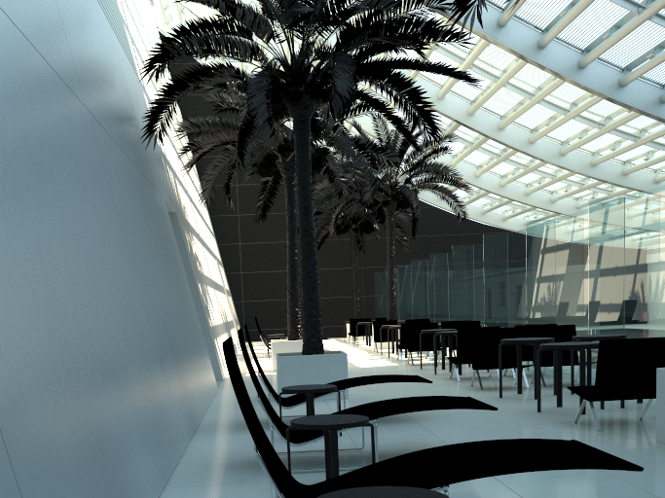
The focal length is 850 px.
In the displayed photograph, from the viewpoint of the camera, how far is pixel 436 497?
3314mm

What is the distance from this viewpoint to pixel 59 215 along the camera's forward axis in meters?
5.37

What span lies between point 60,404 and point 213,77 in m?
9.68

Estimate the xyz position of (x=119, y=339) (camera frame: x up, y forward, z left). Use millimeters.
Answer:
(-649, 6117, 1551)

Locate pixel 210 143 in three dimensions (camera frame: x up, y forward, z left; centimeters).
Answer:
(205, 1746, 242)

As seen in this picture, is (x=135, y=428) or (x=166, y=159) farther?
(x=166, y=159)

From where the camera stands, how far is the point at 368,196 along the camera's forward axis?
2586 cm

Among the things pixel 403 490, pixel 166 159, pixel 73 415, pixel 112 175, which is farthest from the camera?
pixel 166 159

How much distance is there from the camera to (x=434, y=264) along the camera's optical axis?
23661 mm

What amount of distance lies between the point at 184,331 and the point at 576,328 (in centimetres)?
663

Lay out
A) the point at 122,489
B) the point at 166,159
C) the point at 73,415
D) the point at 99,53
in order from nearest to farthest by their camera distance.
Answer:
1. the point at 73,415
2. the point at 122,489
3. the point at 99,53
4. the point at 166,159

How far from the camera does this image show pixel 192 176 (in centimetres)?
2980

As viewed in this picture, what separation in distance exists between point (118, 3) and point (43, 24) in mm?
10335

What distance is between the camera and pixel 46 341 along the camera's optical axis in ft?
13.4

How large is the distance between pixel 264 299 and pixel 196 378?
85.8ft

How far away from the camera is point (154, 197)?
12500 mm

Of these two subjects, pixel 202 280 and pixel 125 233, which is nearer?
pixel 125 233

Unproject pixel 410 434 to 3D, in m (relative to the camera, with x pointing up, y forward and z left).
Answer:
(-1.83, 8.36, -0.79)

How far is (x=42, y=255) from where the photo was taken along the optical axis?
457cm

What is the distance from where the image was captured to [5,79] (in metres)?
5.02

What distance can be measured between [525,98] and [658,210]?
12.6m

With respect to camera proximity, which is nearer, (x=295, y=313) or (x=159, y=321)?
(x=159, y=321)

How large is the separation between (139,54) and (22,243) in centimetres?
1556
